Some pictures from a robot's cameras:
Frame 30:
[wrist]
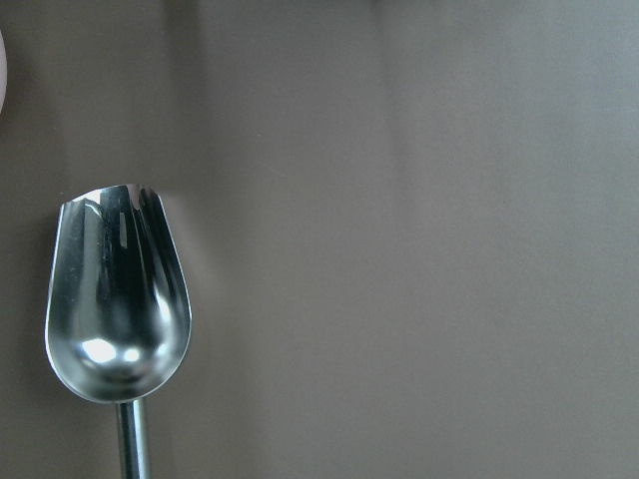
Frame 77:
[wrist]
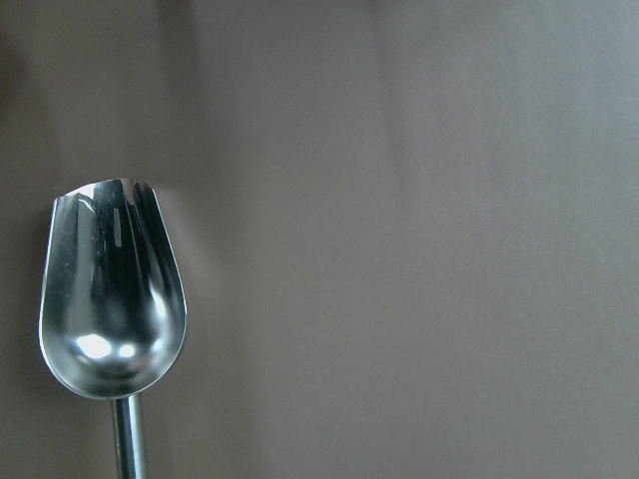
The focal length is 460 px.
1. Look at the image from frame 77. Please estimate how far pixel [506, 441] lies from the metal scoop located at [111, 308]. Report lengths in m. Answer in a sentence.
I get 0.301 metres.
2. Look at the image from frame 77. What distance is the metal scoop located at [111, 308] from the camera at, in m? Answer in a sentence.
It's about 0.312 metres away.
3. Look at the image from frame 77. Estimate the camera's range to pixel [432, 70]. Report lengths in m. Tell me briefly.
Around 0.328 metres.
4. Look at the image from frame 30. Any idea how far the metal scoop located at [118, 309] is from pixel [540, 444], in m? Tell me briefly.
About 0.323 metres.
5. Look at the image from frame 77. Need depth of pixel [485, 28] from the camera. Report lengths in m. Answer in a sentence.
That's 0.327 metres.
